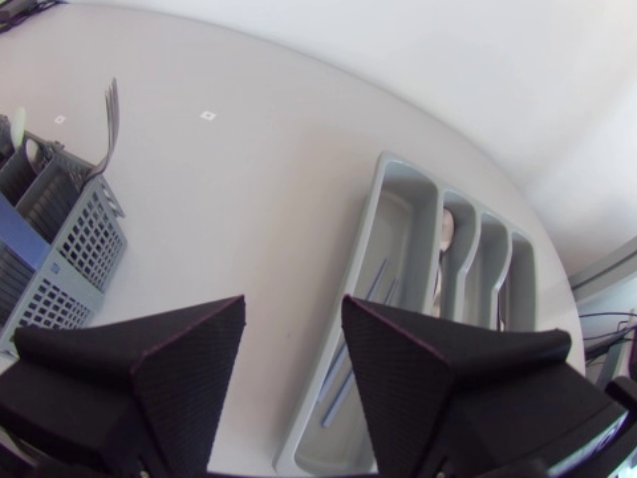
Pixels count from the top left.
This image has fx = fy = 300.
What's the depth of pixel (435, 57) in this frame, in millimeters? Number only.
451
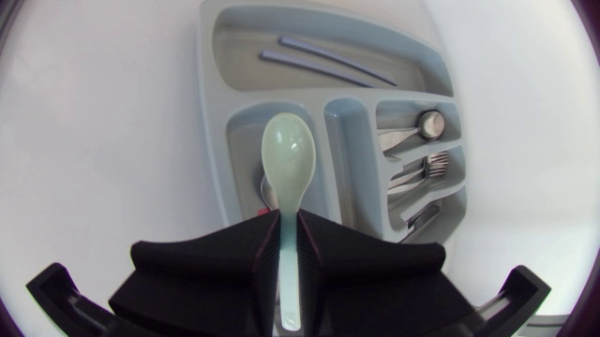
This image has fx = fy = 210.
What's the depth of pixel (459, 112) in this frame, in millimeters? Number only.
258
